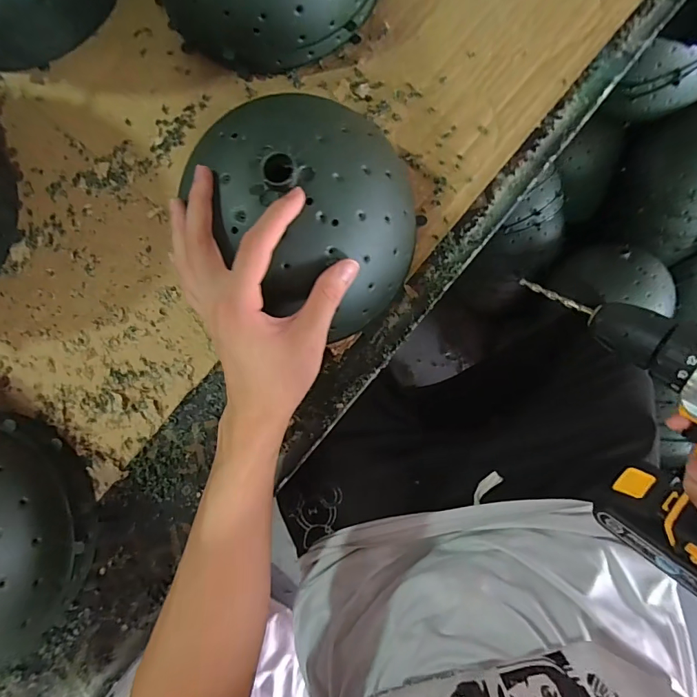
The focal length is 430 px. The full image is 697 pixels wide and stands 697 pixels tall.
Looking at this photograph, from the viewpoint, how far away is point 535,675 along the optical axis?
0.291 meters

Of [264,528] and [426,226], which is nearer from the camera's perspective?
[264,528]

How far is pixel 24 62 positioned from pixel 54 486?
0.385 metres

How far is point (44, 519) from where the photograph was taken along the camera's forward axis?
319mm

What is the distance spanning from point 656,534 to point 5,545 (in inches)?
19.07

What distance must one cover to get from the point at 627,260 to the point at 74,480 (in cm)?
82.9

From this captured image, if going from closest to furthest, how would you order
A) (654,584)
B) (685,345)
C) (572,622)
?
(685,345)
(572,622)
(654,584)

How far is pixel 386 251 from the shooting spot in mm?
323

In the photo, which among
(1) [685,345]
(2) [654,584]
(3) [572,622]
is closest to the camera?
(1) [685,345]

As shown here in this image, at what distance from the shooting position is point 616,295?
0.718m

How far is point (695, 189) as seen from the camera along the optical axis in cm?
72.8

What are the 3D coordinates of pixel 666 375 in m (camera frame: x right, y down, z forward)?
(0.209, 0.017, 0.282)

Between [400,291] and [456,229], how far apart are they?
0.254ft

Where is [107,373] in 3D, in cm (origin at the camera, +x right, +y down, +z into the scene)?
(-21.6, 2.2, 38.3)

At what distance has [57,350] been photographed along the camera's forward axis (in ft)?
1.266

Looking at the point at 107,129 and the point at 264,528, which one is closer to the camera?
the point at 264,528

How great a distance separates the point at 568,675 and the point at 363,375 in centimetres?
25.3

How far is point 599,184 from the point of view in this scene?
87.4cm

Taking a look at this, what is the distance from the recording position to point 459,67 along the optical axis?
40.1 centimetres

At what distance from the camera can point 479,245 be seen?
384 millimetres

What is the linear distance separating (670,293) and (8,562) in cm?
92.4

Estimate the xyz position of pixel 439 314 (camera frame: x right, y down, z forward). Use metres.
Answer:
(0.236, -0.089, 1.115)
